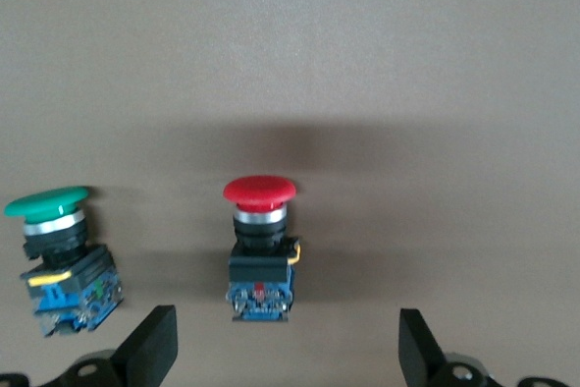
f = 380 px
In a mirrored copy of this image, which would be further left, the red cap located at (258, 193) or the green-capped button located at (51, 204)? the red cap
Is the green-capped button located at (51, 204) less or more of a hazard to an arm working on the right side of the view than to one on the left? less
